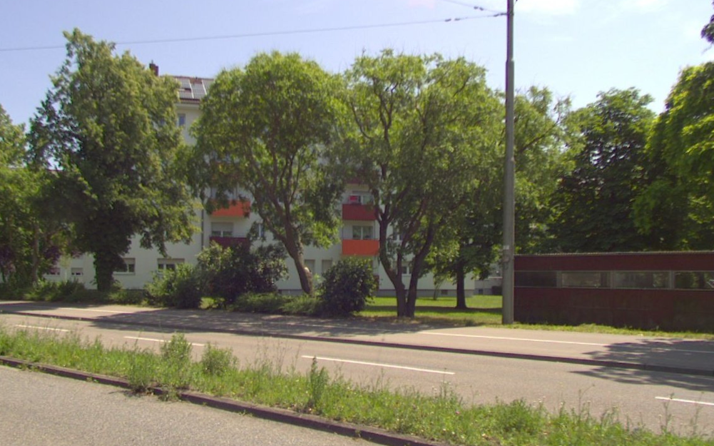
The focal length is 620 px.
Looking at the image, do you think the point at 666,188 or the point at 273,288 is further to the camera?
the point at 666,188

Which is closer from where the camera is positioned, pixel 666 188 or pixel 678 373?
pixel 678 373

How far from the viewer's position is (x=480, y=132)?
19.6 metres

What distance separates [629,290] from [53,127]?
25.8 meters

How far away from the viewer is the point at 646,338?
42.0ft

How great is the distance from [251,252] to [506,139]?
1222cm

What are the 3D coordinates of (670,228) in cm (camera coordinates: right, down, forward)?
(1387, 29, 2951)

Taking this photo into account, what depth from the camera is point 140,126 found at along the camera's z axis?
97.4ft

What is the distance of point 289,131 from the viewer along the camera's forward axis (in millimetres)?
23608

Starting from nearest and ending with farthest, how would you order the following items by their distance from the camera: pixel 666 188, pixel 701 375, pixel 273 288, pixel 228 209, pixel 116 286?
pixel 701 375
pixel 273 288
pixel 666 188
pixel 116 286
pixel 228 209

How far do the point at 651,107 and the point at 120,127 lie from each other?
84.1 ft

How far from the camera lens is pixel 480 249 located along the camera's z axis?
32.2m

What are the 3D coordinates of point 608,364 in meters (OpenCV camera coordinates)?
(3.81, 2.11, 9.84)

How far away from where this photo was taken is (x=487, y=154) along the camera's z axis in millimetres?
20244

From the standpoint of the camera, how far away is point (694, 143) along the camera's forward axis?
76.1ft

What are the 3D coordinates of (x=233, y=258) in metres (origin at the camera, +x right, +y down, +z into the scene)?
(-5.47, 1.49, 27.02)

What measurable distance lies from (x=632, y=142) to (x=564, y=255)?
12036 millimetres

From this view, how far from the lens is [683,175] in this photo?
32.2 meters

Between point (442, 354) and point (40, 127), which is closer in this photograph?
point (442, 354)

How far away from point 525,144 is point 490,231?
39.0 feet

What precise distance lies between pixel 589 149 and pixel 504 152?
1043cm

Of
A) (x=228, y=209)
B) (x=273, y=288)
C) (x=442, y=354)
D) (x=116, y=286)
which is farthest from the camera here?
(x=228, y=209)

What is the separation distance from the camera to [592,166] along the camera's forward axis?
96.9 ft
